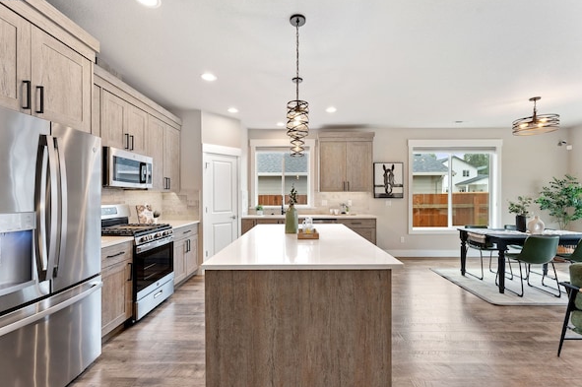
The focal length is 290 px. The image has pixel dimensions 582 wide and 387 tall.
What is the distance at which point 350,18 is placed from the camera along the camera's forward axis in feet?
7.33

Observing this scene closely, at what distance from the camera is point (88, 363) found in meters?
2.15

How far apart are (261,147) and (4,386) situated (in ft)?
16.2

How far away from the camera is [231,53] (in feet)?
9.30

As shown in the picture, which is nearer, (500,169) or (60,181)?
(60,181)

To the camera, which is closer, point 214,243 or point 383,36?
point 383,36

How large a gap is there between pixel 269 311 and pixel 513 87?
4.06 meters

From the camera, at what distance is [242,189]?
18.4 feet

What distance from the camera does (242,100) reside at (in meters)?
4.26

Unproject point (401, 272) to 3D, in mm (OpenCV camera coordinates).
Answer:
(1812, 1293, 4735)

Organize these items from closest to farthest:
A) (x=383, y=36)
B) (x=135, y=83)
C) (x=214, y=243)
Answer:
(x=383, y=36), (x=135, y=83), (x=214, y=243)

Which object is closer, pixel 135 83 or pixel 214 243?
pixel 135 83

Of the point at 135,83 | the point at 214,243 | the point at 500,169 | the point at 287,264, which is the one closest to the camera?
the point at 287,264

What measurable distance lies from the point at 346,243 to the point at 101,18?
2.57m

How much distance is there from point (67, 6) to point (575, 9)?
369cm

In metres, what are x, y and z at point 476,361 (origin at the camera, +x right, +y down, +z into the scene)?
(1.42, 1.29, 2.19)

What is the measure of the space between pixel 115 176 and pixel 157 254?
93cm

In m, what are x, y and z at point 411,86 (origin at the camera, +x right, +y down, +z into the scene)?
(1.52, -1.35, 3.68)

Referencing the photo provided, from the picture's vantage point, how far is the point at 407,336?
2616mm

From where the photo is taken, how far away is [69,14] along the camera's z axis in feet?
7.41

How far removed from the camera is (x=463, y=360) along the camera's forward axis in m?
2.21

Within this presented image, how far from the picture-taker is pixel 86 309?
6.95 ft

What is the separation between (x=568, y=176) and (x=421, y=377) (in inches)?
226
